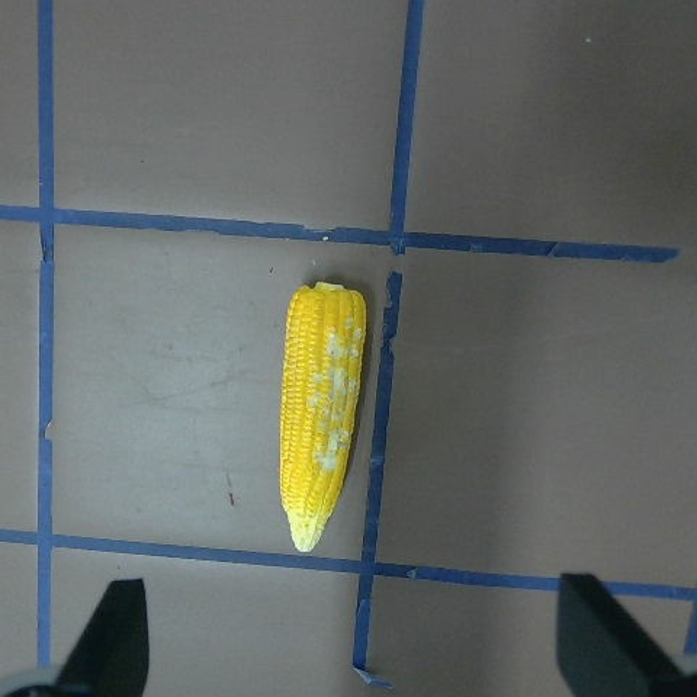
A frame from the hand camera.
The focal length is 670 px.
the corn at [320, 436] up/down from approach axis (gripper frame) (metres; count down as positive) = 0.03
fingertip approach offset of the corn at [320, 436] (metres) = 0.27
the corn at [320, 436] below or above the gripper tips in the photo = above
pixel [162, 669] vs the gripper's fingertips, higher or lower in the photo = lower
